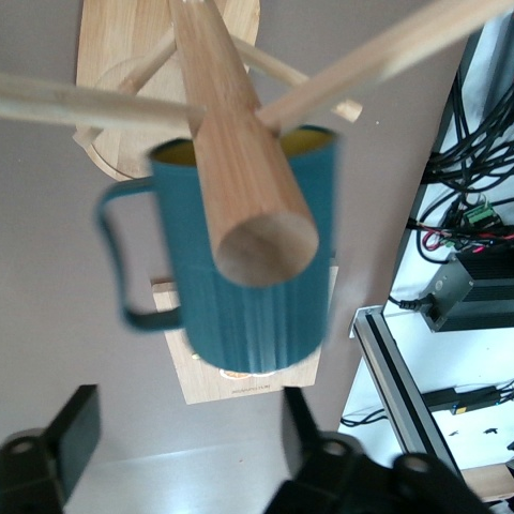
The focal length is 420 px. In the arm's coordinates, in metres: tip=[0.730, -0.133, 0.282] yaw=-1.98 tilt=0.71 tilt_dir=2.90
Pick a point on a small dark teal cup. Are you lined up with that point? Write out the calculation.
Small dark teal cup: pixel (244, 329)
Where the gripper would land if lowered straight down: (155, 105)
Offset right in the image ≈ 0.022 m
Offset up in the image ≈ 0.051 m, after correcting for the viewing angle (in raw pixels, the point is below the landing spot)
Image right, in the arm's axes = (cos(yaw), sin(yaw)) = (cos(-1.98), sin(-1.98)) = (-0.398, -0.917)
Image up, in the arm's axes = (-sin(yaw), cos(yaw)) = (0.917, -0.398)
Move = offset right × image right + offset up × image up = 0.022 × (-0.398, -0.917) + 0.051 × (0.917, -0.398) = (0.038, -0.040) m
Goal = tip + move = (0.730, -0.133) + (0.038, -0.040) = (0.768, -0.173) m
Distance to move = √(0.038² + (-0.040)²) = 0.055 m
Lined up (within 0.02 m)? 0.055 ≥ 0.02, so no
